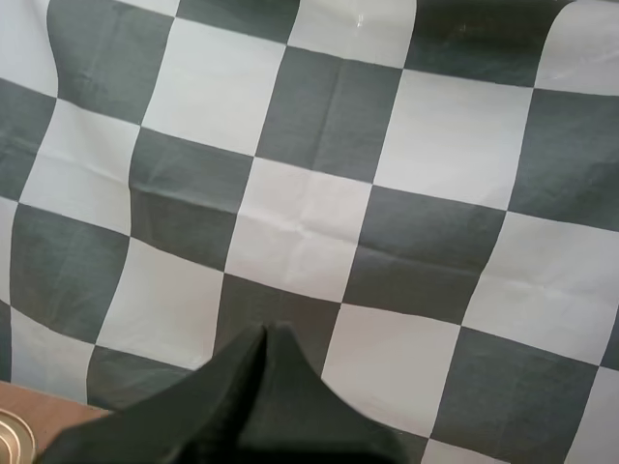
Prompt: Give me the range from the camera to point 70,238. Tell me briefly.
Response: Roughly 525 mm.

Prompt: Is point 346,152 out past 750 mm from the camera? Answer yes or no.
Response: no

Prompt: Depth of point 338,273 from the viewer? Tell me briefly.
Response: 467 mm, roughly.

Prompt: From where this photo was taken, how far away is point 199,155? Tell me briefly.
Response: Roughly 491 mm.

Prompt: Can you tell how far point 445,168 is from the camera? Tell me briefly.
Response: The depth is 453 mm.

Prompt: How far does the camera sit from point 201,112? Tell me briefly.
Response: The depth is 493 mm.

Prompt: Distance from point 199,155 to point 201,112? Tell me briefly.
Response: About 57 mm apart.

